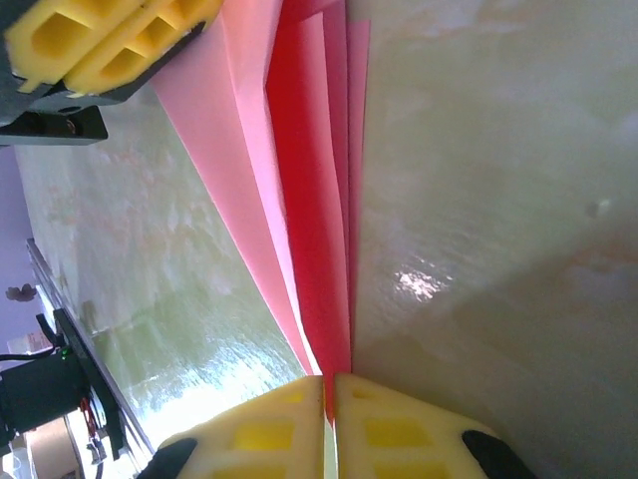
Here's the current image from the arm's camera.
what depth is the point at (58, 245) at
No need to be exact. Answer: Close to 39cm.
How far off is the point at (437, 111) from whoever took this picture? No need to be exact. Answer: Roughly 6cm.
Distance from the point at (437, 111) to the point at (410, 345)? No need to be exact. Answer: They're about 4cm apart.
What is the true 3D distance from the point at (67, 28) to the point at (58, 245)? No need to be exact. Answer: ~38cm
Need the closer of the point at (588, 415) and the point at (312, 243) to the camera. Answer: I'd say the point at (588, 415).
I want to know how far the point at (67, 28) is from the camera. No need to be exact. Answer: Looks like 7cm.
